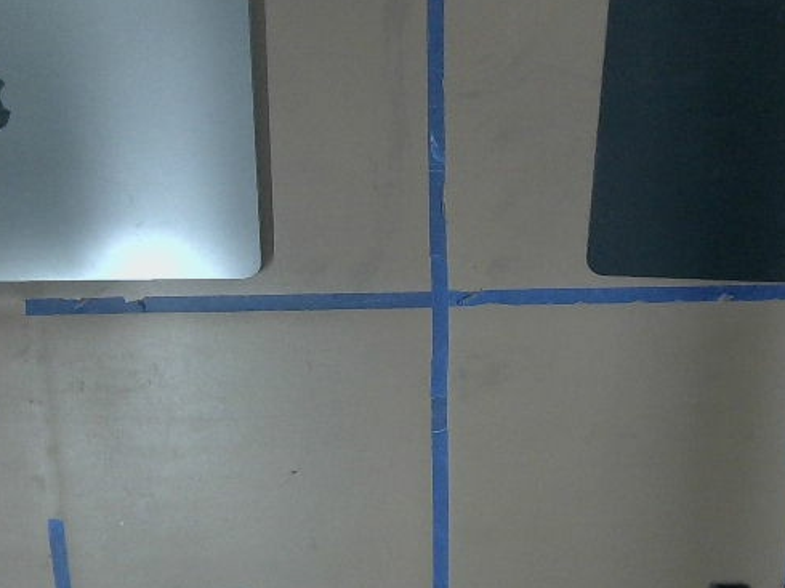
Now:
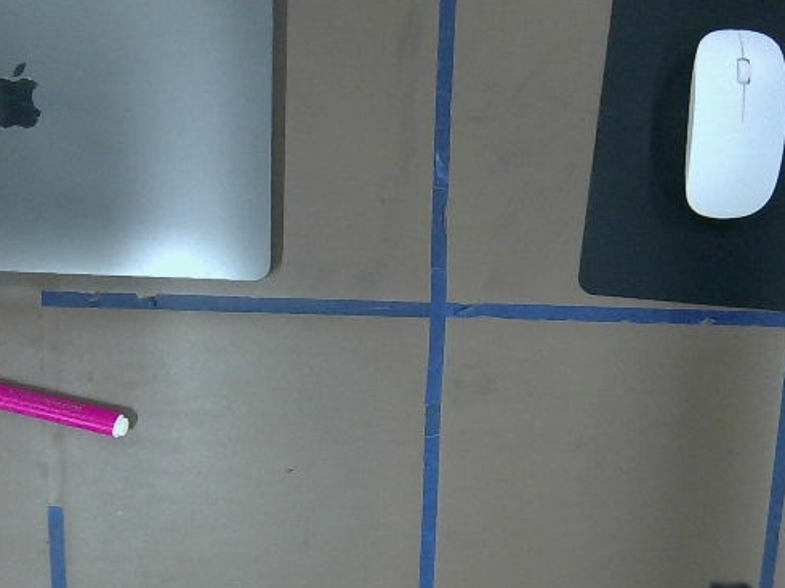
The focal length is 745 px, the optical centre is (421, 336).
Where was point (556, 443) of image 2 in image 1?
[570, 431]
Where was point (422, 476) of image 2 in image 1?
[431, 472]
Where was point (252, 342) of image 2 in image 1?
[247, 342]
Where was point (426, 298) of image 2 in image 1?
[427, 288]
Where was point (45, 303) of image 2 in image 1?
[30, 312]
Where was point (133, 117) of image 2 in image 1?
[107, 112]
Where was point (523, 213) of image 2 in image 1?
[525, 193]
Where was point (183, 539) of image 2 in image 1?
[188, 546]
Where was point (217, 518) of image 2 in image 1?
[221, 524]
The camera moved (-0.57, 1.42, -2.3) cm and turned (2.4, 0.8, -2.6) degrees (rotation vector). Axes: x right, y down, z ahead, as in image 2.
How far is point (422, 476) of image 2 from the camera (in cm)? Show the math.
In image 1: (431, 472)
Lens distortion: small
Corrected for the turn = (431, 472) rotated by (-2.4, -0.8, 2.6) degrees = (414, 505)
Shift in y = 505 - 476 = 29 px
Pixels from centre = 505 - 336 = 169 px
Depth = (focal length * move down - pixels from centre * move ahead) / shift = (745 * 1.42 - 169 * (-2.3)) / 29 = (1057.9 - (-388.7)) / 29 = 1446.6 / 29 = 49.9 cm
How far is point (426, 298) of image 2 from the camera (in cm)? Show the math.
In image 1: (427, 288)
Lens distortion: small
Corrected for the turn = (427, 288) rotated by (-2.4, -0.8, 2.6) degrees = (418, 319)
Shift in y = 319 - 298 = 21 px
Pixels from centre = 319 - 336 = -17 px
Depth = (focal length * move down - pixels from centre * move ahead) / shift = (745 * 1.42 - (-17) * (-2.3)) / 21 = (1057.9 - 39.1) / 21 = 1018.8 / 21 = 48.5 cm
